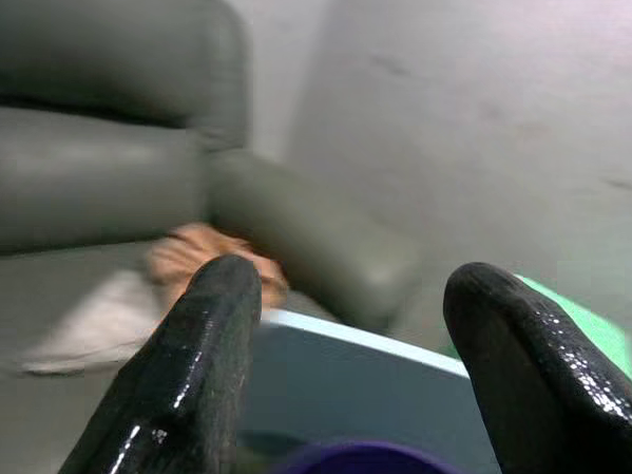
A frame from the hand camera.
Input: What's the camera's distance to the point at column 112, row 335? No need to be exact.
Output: 65 centimeters
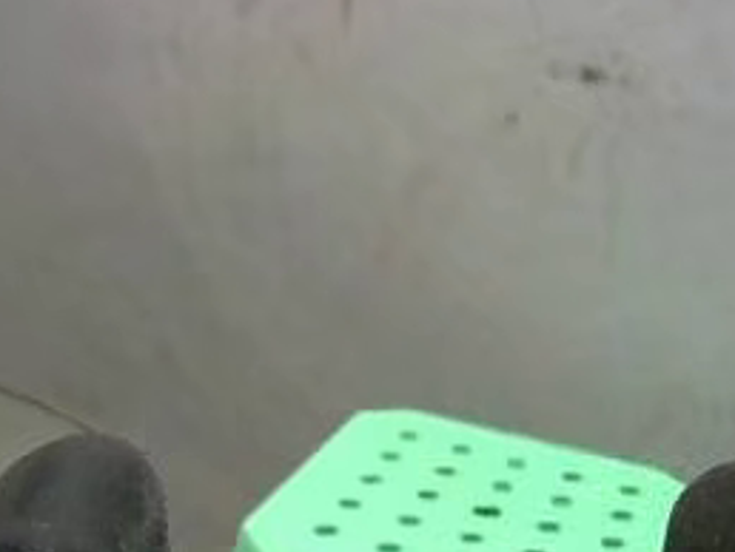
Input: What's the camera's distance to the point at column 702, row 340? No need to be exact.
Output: 86 centimeters
